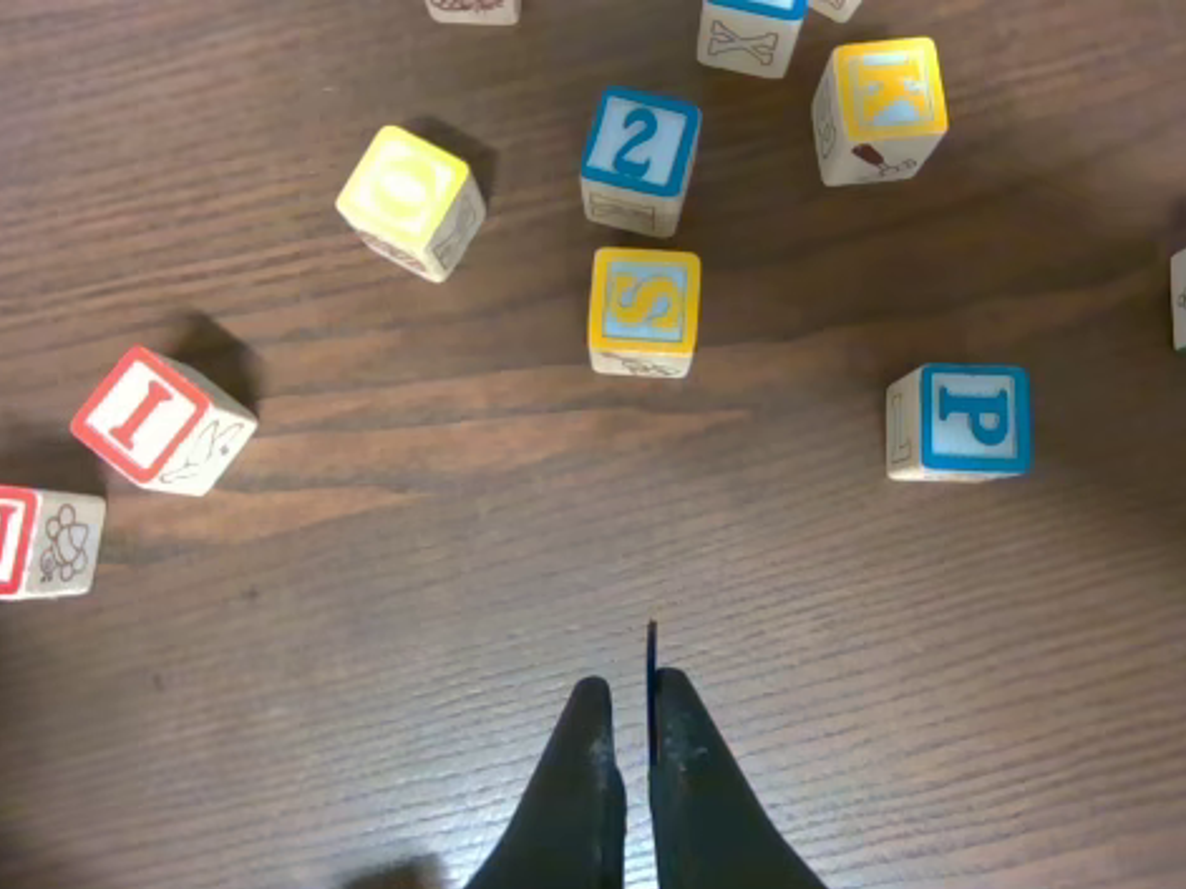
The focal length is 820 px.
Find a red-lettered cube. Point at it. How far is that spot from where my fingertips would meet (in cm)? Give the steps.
Where the fingertips would meet: pixel (612, 750), depth ≈ 9.5 cm
Red-lettered cube: pixel (159, 424), depth ≈ 22.4 cm
Forward = object depth − fingertip depth = 22.4 − 9.5 = 12.9 cm
Right of the fingertips ≈ -12.5 cm
Down from the fingertips ≈ -4.2 cm
Straight-line distance = √(forward² + right² + down²) = √(12.9² + (-12.5)² + (-4.2)²) = 18.4 cm
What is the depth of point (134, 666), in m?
0.247
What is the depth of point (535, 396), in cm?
25.6
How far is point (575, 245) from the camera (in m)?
0.262
